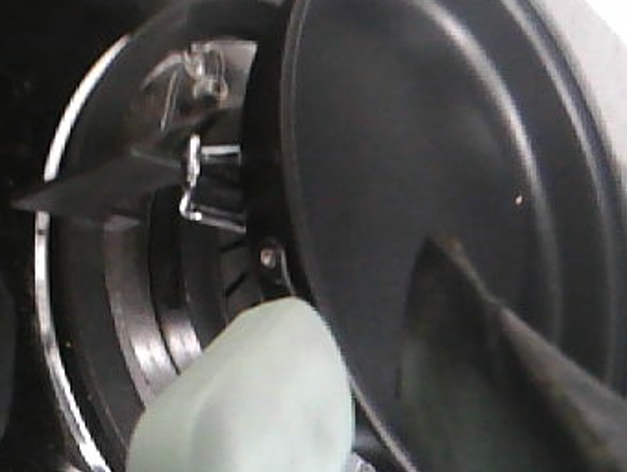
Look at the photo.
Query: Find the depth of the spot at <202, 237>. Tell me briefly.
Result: It's about 23.9 cm away.
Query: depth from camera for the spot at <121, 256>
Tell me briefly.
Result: About 24.0 cm.
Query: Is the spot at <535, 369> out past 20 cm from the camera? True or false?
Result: False
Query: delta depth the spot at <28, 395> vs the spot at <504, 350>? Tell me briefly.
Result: 13.3 cm.
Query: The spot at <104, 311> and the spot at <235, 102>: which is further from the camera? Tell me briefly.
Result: My answer is the spot at <235, 102>.
